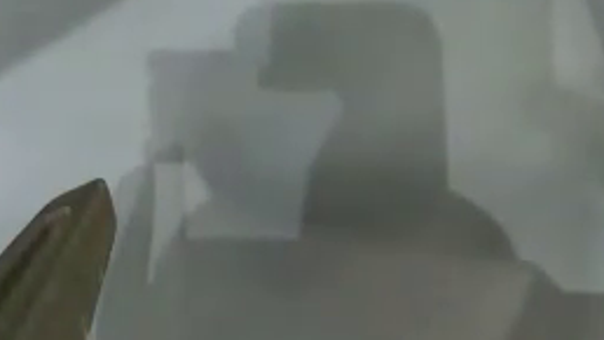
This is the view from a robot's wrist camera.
Say the depth of point <200, 287>. Use m. Answer in JSON.
Answer: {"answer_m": 0.165}
How far does point <239, 125> lie from the point of view of this shot (m)? Answer in JSON.
Answer: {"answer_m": 0.176}
depth of point <349, 214>
Use m. Answer in JSON.
Answer: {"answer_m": 0.166}
what's the real distance point <118, 151> to point <239, 125>
Use m. Answer in JSON.
Answer: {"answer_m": 0.028}
Which one is farther, camera-wise: point <118, 151> or point <55, 275>? Answer in JSON.
Answer: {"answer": "point <118, 151>"}
From this vantage point, how far off is point <319, 83> (m)? Answer in JSON.
Answer: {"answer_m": 0.176}
How much distance separates the camera from point <415, 301> (m)? Answer in JSON.
Answer: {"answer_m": 0.159}
